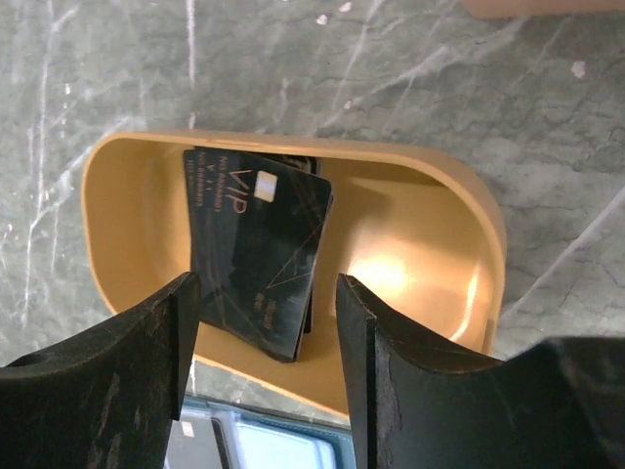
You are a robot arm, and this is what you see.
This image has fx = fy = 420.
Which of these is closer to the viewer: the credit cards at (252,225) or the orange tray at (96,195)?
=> the credit cards
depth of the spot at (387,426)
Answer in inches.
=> approx. 3.0 inches
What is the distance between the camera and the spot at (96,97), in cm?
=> approx. 24.0 centimeters
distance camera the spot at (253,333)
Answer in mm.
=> approx. 192 millimeters
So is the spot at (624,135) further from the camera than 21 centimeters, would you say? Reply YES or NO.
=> NO
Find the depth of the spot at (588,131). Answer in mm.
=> approx. 143 millimeters
